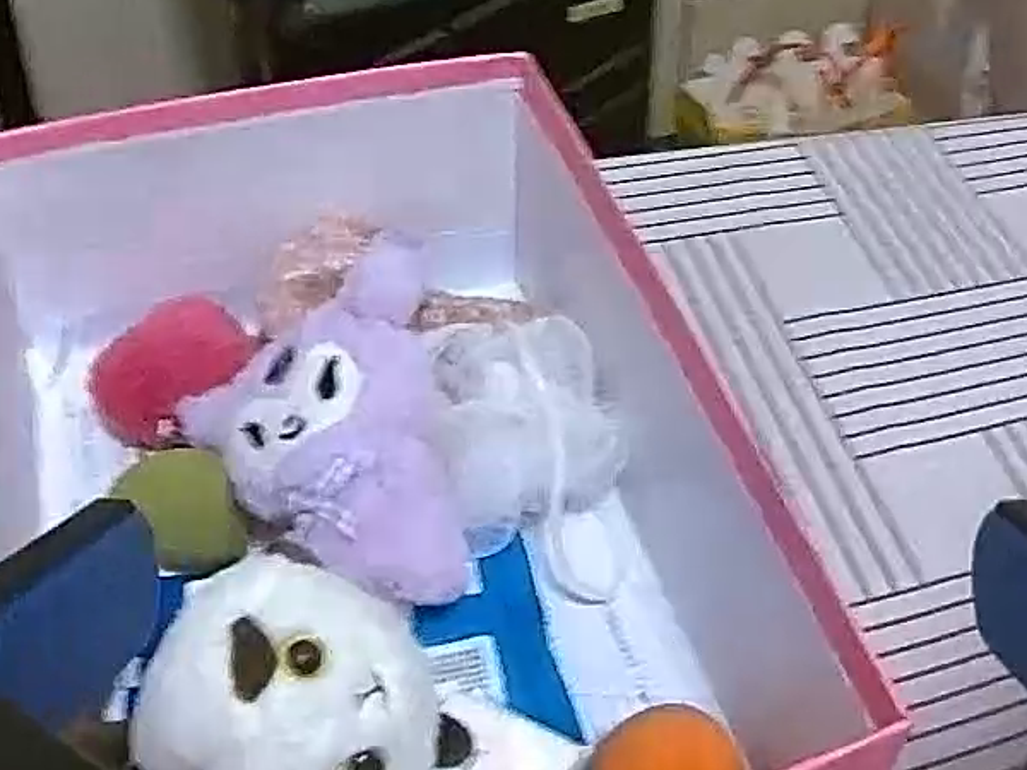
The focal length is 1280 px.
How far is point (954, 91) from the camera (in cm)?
139.5
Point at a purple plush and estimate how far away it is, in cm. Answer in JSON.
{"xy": [343, 444], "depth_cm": 35.9}
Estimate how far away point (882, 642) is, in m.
0.387
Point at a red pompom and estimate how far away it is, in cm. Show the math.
Location: (161, 365)
Edges: (109, 431), (220, 303)
Size in pixels = √((220 − 109)² + (431 − 303)²) = 169 px
True size ≈ 6.1 cm
Depth = focal length × true size / size in pixels = 1280 × 6.1 / 169 = 46.2 cm
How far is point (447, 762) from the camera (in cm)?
31.4
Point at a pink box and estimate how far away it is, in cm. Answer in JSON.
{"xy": [718, 392], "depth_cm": 32.9}
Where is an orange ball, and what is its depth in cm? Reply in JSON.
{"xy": [666, 758], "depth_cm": 31.3}
